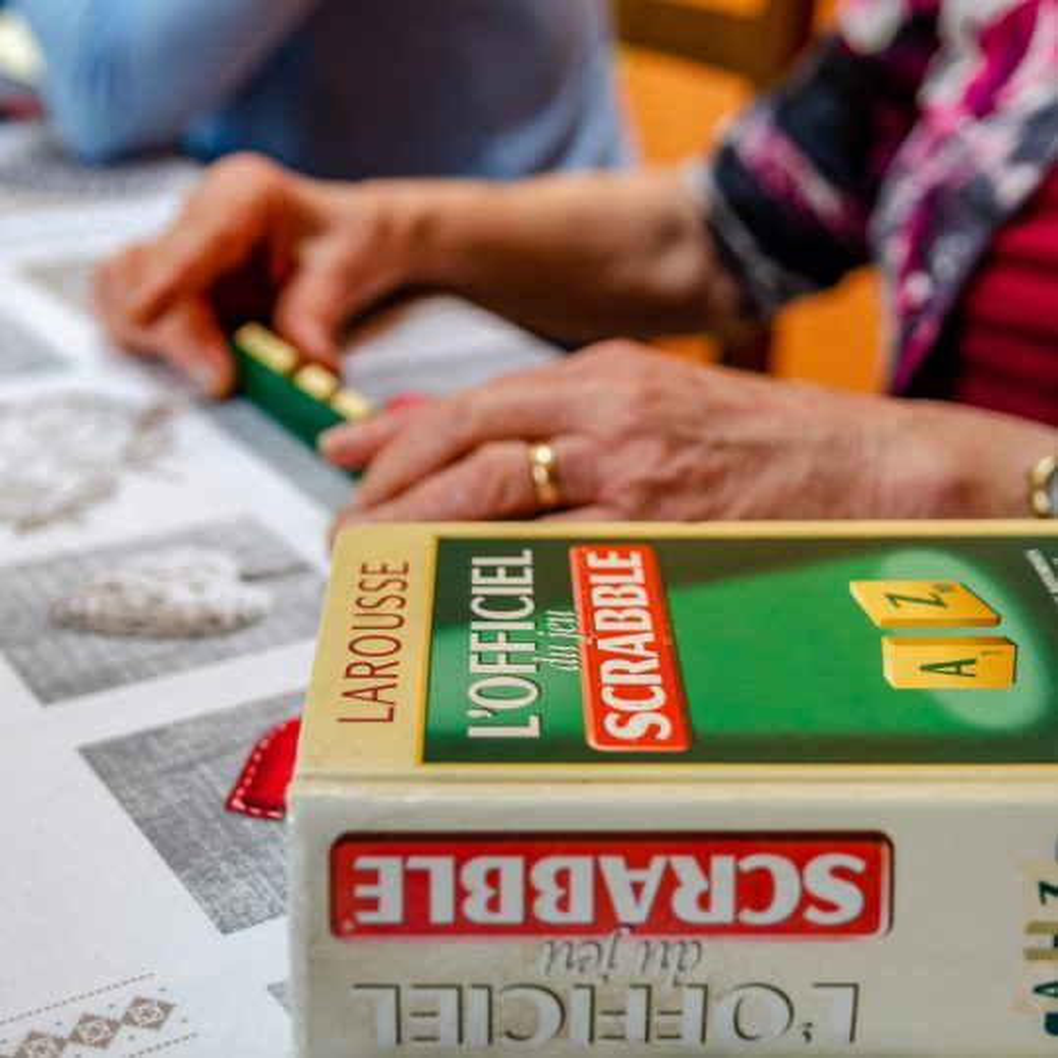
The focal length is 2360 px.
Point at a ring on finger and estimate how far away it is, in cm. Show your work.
Pixel: (545, 474)
Opposite edges: (537, 441), (551, 510)
Span in pixels = √((551 − 537)² + (510 − 441)²) = 70 px
True span ≈ 2.0 cm
Depth = focal length × true span / span in pixels = 2360 × 2.0 / 70 = 67.4 cm
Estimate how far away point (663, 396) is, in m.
0.69
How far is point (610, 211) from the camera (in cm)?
99.5
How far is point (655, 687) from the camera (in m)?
0.49
